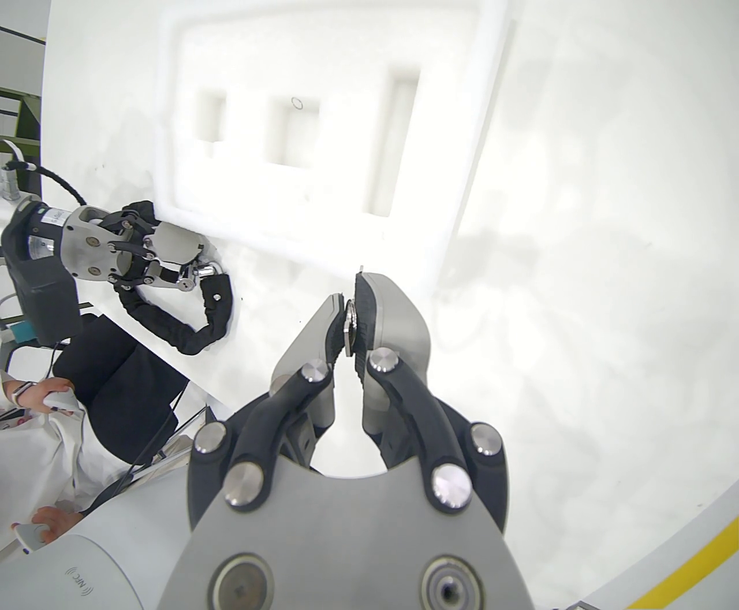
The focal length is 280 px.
### What's the 3D distance the surface at (598, 173) to the key seen at (349, 330)?
[A] 205 millimeters
[B] 321 millimeters
[C] 84 millimeters
[D] 132 millimeters
A

### I'd like to know which is nearer the camera: the surface at (409, 339) or the key seen at (349, 330).
[A] the key seen at (349, 330)
[B] the surface at (409, 339)
B

### Is the surface at (129, 234) nearer the camera than the surface at (520, 218), or is it the reverse?
[A] the surface at (129, 234)
[B] the surface at (520, 218)
B

### Find which of the surface at (198, 354) and the surface at (191, 457) lies farther from the camera.
[A] the surface at (198, 354)
[B] the surface at (191, 457)
A

### Let me know the depth of the surface at (282, 141).
[A] 341 millimeters
[B] 233 millimeters
[C] 500 millimeters
B

### Taking depth into account, what's the distance between the surface at (520, 218) and the surface at (129, 234)?
[A] 362 millimeters
[B] 222 millimeters
A

